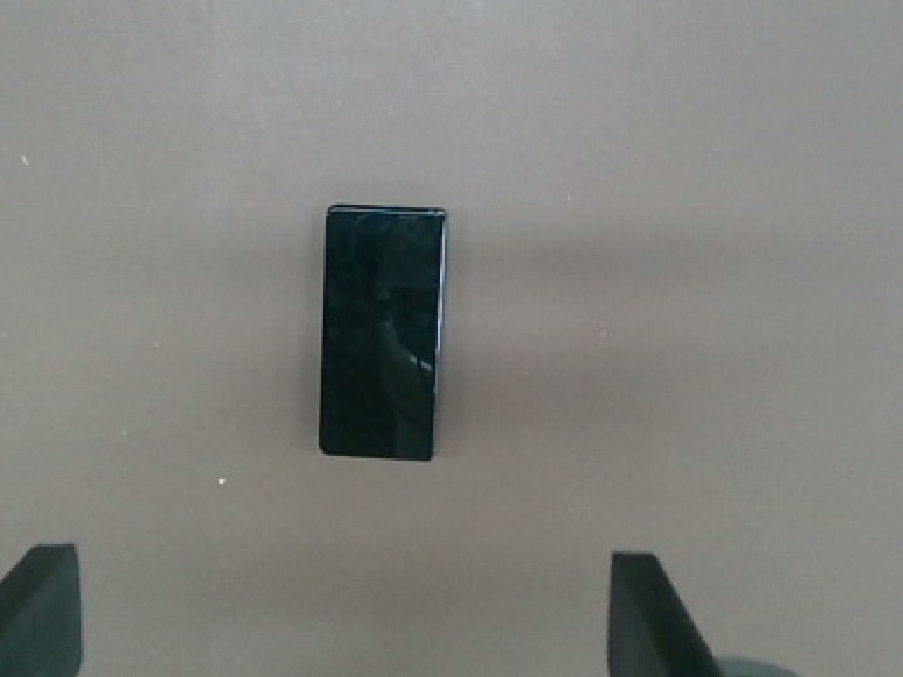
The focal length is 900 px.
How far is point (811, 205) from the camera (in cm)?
54.0
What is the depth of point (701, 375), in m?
0.56
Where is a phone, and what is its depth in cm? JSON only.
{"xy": [385, 252], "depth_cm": 53.9}
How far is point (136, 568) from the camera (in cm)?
58.8
